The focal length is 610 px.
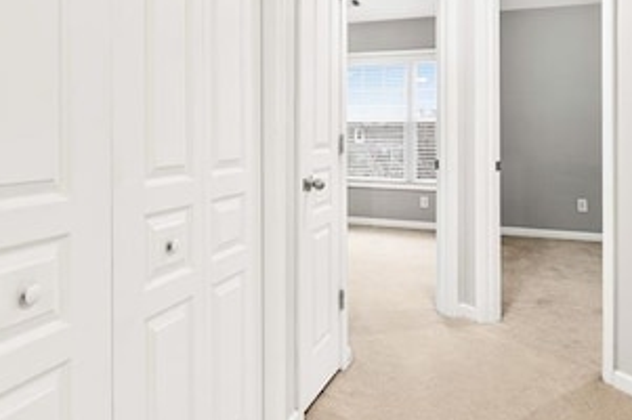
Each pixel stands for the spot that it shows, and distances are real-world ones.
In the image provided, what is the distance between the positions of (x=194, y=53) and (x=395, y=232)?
5551mm

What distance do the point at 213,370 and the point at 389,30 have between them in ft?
19.5

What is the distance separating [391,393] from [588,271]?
300 cm

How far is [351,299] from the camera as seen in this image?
13.9ft

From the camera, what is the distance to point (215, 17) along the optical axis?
171 cm

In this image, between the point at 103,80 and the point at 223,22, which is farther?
the point at 223,22

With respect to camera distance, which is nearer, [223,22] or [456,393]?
[223,22]

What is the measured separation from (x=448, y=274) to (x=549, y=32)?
12.5ft

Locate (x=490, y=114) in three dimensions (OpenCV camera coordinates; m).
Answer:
(1.02, -0.57, 3.55)

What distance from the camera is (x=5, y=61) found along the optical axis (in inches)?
39.6

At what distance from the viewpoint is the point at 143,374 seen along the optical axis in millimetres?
1476

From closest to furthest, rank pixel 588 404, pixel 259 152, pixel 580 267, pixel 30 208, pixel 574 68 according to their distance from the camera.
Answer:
pixel 30 208, pixel 259 152, pixel 588 404, pixel 580 267, pixel 574 68

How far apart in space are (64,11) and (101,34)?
11cm

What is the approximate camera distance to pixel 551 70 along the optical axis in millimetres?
6404

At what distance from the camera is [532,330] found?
3.57 metres

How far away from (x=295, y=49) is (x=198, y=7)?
1.80 feet

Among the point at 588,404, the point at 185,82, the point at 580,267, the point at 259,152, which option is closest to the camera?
the point at 185,82

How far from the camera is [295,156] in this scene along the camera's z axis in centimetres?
217

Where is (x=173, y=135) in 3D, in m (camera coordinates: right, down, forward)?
(-0.37, -0.19, 1.54)

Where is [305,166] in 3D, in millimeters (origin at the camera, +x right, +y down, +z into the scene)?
(-40, -167, 2258)

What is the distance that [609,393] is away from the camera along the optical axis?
2747mm

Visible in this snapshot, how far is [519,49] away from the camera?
21.4ft
